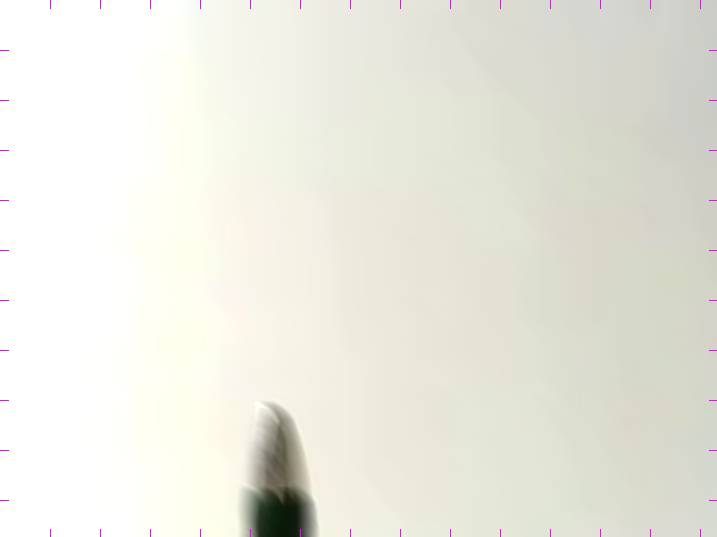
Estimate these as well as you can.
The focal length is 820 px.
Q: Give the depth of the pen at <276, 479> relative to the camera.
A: Around 15 cm.
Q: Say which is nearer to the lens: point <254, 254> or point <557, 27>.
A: Point <557, 27> is in front.
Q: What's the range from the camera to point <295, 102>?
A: Its depth is about 30 cm.
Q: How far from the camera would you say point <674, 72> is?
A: Depth: 26 cm.
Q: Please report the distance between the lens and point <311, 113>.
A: 30 cm.
